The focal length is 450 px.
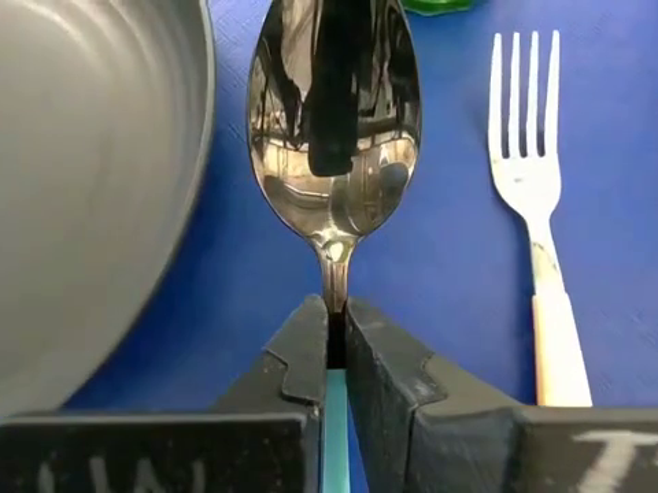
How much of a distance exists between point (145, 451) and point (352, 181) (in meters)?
0.086

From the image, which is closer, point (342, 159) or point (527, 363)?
point (342, 159)

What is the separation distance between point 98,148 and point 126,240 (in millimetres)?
47

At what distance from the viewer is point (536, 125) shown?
0.576ft

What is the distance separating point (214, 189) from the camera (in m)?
0.181

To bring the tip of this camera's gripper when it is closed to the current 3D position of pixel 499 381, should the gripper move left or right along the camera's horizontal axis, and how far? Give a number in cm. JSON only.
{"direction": "right", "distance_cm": 5.5}

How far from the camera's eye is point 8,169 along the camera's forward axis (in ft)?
0.614

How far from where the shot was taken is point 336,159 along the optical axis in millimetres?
109

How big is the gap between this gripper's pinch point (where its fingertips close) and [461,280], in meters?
0.072

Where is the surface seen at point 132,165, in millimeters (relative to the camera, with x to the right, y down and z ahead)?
(-84, -35, 183)

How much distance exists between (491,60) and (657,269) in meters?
0.099

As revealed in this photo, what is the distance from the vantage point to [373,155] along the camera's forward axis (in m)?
0.110

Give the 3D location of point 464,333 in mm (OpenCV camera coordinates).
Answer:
(48, 31, 162)

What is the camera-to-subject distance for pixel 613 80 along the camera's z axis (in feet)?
0.580

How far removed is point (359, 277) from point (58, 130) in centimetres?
14.8

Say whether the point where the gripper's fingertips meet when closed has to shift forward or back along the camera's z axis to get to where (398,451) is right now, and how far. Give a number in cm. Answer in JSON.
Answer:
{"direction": "back", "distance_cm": 4.2}

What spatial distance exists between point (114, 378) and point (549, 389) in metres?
0.156

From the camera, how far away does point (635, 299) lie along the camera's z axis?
159mm

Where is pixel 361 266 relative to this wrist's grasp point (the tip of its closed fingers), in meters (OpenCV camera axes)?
(0.008, -0.011, 0.062)

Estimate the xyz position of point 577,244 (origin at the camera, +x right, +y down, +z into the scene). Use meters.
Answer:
(0.090, -0.001, 0.165)

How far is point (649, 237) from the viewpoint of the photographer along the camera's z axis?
0.534ft

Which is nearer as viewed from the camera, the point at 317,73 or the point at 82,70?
the point at 317,73

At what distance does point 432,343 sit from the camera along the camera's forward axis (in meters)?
0.163

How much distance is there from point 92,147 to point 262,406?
17.4cm
